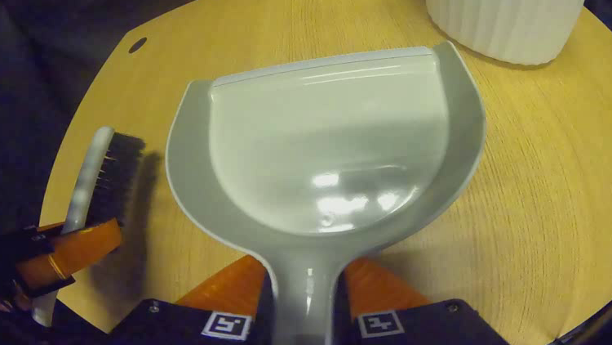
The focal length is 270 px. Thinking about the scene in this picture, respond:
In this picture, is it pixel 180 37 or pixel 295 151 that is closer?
pixel 295 151

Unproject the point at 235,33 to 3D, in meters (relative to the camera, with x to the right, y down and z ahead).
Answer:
(-0.104, -0.223, 0.317)

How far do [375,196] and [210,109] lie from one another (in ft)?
0.452

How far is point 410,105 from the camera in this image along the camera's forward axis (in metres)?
0.155

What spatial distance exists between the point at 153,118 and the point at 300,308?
0.993 ft

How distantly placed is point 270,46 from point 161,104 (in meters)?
0.168

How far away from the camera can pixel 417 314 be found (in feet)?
0.230

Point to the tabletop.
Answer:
[580,179]

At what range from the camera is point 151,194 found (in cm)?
24.0

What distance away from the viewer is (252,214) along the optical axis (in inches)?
6.38

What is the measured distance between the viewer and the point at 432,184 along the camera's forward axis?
0.466 ft

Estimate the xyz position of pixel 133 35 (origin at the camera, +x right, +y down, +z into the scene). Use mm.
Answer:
(-451, -378, 473)

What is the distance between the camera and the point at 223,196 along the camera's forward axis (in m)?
0.164

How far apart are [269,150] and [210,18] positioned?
376mm

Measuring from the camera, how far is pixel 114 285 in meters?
0.207

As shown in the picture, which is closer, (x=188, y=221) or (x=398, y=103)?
(x=398, y=103)

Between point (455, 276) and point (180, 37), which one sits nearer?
point (455, 276)

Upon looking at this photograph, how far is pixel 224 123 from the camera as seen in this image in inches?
7.12
